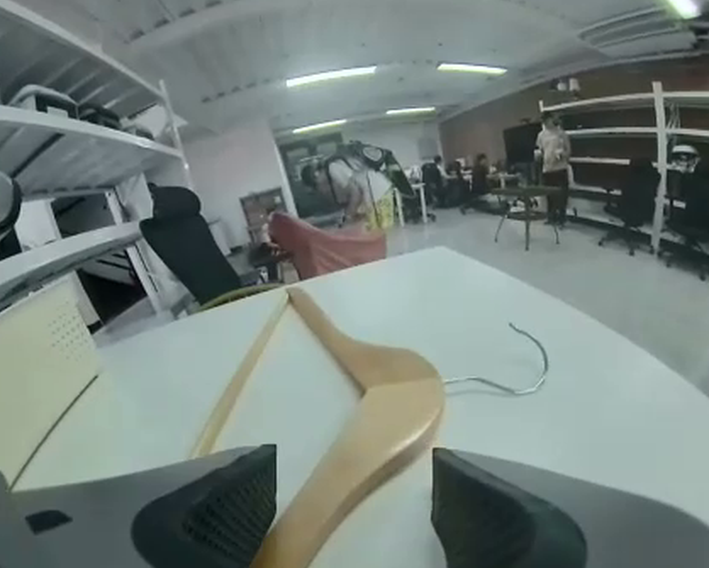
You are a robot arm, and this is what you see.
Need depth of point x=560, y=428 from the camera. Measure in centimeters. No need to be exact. That's 10 centimeters.
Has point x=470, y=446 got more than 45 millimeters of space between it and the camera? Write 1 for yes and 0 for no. 1
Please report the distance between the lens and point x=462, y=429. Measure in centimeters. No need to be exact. Roughly 12 centimeters from the viewpoint.
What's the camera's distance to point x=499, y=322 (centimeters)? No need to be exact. Roughly 20 centimeters from the viewpoint.
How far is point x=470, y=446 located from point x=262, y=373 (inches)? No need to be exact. ~7 inches
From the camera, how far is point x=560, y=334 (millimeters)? It's 172 millimeters away.
